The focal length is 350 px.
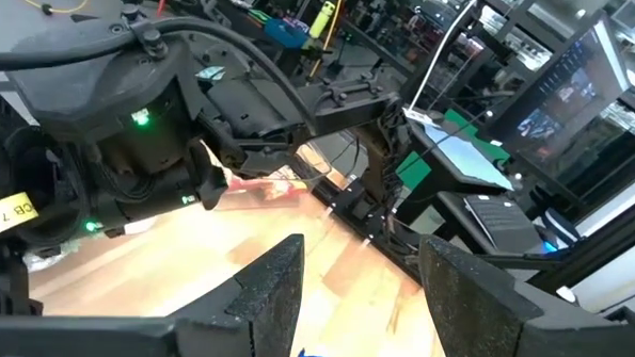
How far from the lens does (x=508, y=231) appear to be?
106.6 cm

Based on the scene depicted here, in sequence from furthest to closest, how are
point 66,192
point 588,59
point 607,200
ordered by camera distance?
point 607,200 → point 588,59 → point 66,192

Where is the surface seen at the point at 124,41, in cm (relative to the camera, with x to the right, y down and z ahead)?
(-10.2, -7.3, 18.7)

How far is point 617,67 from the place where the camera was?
98.3 cm

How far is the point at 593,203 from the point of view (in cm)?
313.9

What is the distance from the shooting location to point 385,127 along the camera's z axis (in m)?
0.43

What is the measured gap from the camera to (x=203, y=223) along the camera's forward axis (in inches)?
22.13

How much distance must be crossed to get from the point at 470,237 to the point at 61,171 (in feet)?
3.33

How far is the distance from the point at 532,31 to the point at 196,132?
12.152ft

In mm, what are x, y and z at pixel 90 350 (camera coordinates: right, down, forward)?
(-24, 18, 37)

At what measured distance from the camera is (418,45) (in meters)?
3.46

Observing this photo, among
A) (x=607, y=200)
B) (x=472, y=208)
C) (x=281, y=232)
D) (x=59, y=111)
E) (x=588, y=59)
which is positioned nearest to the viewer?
(x=59, y=111)

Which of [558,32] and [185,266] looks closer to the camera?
[185,266]

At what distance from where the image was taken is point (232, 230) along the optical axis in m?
0.58

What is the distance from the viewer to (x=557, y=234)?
2930 mm

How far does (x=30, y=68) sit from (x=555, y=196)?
417.6 cm

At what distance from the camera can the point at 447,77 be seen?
3.27 metres

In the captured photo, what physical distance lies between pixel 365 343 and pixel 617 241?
1.552ft

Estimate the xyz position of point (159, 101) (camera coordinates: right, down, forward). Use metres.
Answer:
(-0.087, -0.042, 0.195)

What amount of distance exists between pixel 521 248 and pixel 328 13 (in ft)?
6.76

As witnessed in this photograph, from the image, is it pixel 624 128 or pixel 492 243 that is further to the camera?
pixel 624 128

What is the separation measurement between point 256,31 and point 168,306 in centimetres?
186.7

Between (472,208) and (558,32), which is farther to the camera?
(558,32)
